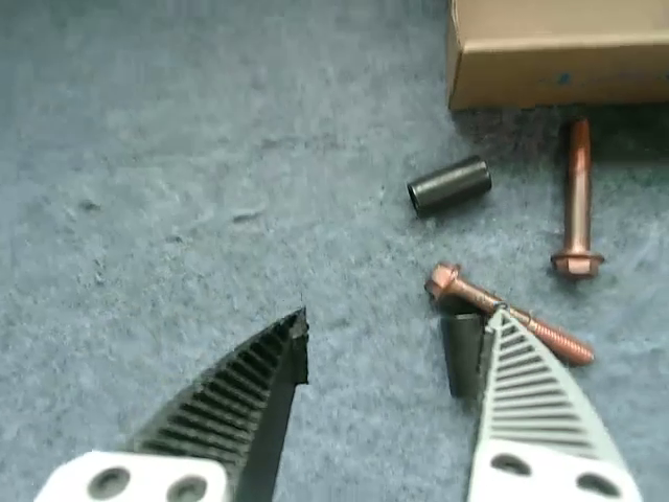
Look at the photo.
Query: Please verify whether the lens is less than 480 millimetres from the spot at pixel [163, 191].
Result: Yep.
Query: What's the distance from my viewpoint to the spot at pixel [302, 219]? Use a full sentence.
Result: The camera's distance to the spot at pixel [302, 219] comes out to 232 millimetres.
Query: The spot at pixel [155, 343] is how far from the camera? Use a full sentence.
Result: The spot at pixel [155, 343] lies at roughly 233 millimetres from the camera.
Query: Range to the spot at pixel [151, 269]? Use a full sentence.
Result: The picture puts the spot at pixel [151, 269] at a depth of 241 millimetres.
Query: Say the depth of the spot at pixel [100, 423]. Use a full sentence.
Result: In camera coordinates, the spot at pixel [100, 423] has a depth of 230 millimetres.
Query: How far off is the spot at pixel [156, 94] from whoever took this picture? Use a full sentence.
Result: The depth of the spot at pixel [156, 94] is 262 millimetres.
